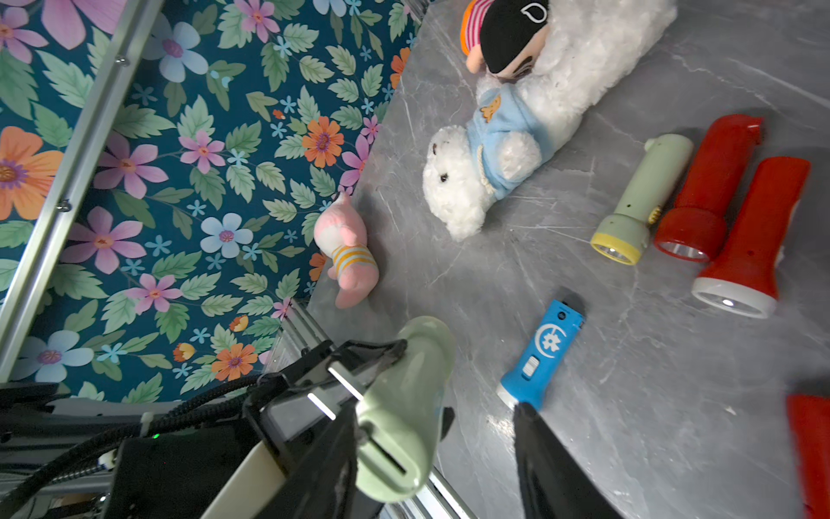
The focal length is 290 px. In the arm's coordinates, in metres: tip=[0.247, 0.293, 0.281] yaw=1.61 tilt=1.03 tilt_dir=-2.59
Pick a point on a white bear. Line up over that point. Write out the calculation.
White bear: at (482, 157)
Where the gripper would land: (600, 393)
Offset right in the picture ~ -0.064 m
Offset up in the picture ~ 0.241 m
Picture right, in the arm's axes = (cos(yaw), sin(yaw)) = (cos(1.61), sin(1.61)) = (-0.039, 0.999)
Picture up, in the arm's axes = (-sin(yaw), cos(yaw)) = (-0.999, -0.039)
Move = offset right * picture right + offset up * picture up = -0.064 * (-0.039, 0.999) + 0.241 * (-0.999, -0.039) = (-0.238, -0.073) m
Goal = tip + move = (0.247, 0.293) + (-0.238, -0.073) = (0.009, 0.220) m
Length of the move = sqrt((-0.238)**2 + (-0.073)**2) = 0.249 m
Lined up before the move (within 0.02 m)? 0.249 >= 0.02, so no
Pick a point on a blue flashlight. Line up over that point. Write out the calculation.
Blue flashlight: at (523, 386)
Where the gripper would land: (600, 393)
Offset right in the picture ~ -0.061 m
Offset up in the picture ~ 0.005 m
Picture right, in the arm's axes = (cos(yaw), sin(yaw)) = (cos(1.61), sin(1.61)) = (-0.039, 0.999)
Picture up, in the arm's axes = (-sin(yaw), cos(yaw)) = (-0.999, -0.039)
Move = offset right * picture right + offset up * picture up = -0.061 * (-0.039, 0.999) + 0.005 * (-0.999, -0.039) = (-0.003, -0.061) m
Goal = tip + move = (0.247, 0.293) + (-0.003, -0.061) = (0.244, 0.232) m
Length of the move = sqrt((-0.003)**2 + (-0.061)**2) = 0.061 m
Lined up before the move (within 0.02 m)? 0.061 >= 0.02, so no
